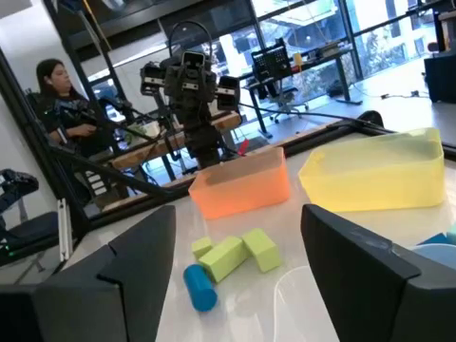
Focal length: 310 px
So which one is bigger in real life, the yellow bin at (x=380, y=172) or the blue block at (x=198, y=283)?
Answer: The yellow bin.
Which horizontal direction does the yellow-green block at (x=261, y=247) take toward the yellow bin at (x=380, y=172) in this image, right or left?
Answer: Right.
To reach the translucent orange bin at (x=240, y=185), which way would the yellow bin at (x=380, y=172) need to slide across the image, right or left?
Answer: Left.
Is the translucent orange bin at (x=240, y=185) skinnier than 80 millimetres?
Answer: No.
